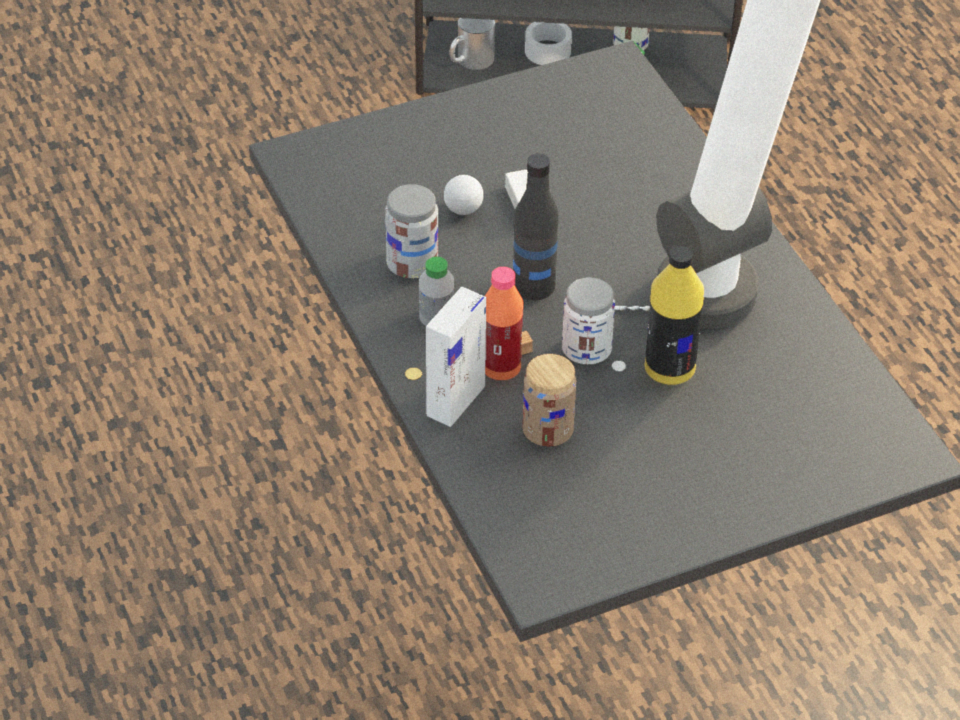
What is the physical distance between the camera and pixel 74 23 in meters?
5.007

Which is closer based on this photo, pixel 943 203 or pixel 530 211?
pixel 530 211

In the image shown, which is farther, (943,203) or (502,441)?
(943,203)

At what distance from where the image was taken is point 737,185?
9.760ft

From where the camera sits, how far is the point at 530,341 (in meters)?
3.107

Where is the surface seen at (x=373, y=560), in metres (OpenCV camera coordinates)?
(-0.185, 0.347, 3.976)

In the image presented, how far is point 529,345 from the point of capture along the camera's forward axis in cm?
311.1

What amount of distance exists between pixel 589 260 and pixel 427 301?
0.268 metres

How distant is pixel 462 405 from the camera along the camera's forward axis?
303.2 cm

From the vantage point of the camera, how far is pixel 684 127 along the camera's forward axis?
11.327 ft

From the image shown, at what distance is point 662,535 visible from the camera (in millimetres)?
2902

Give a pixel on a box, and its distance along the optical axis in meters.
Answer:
(455,356), 2.943 meters

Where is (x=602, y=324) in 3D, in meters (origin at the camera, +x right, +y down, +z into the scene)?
(0.163, -0.047, 3.051)

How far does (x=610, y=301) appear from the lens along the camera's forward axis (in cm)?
304.1

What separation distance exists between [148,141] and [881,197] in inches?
59.23

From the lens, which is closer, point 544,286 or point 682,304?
point 682,304

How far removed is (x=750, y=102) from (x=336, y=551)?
4.727 feet

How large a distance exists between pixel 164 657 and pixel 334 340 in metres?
0.783

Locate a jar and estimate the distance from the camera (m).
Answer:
(411, 230), 3.147 m
